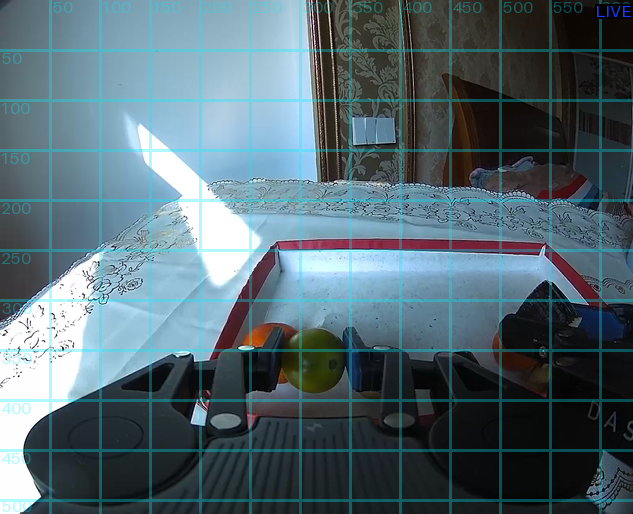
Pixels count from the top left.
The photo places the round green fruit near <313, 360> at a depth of 12.9 cm.
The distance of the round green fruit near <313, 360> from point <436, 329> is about 13.5 cm.
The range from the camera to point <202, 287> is 29.2 cm.
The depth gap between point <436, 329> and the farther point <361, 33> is 48.7 cm.
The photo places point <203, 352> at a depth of 21.1 cm.
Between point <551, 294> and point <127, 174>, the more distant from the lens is point <127, 174>.
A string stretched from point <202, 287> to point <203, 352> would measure 9.6 cm.
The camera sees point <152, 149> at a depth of 67.7 cm.
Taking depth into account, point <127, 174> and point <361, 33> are 81.3 cm apart.
